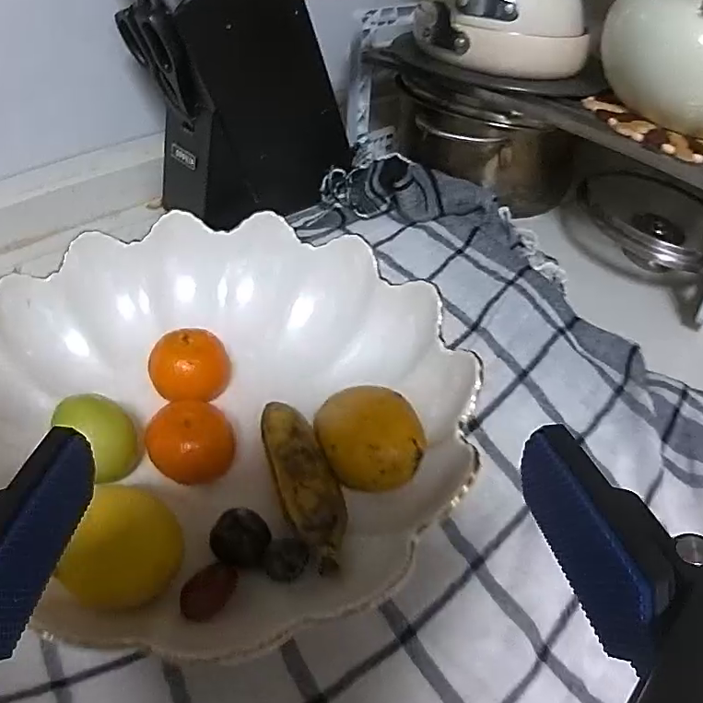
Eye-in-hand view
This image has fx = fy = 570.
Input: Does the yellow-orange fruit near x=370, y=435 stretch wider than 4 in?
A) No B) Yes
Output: A
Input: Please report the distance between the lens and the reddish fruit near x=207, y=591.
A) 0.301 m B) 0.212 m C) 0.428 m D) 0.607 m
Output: B
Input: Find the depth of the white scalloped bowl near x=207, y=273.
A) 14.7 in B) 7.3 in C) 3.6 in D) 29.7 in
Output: A
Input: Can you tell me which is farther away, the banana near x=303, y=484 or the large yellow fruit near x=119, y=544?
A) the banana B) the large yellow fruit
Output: A
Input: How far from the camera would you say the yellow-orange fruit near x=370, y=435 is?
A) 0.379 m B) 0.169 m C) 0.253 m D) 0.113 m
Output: C
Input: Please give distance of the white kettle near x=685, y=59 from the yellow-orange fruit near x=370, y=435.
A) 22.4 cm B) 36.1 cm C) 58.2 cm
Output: B
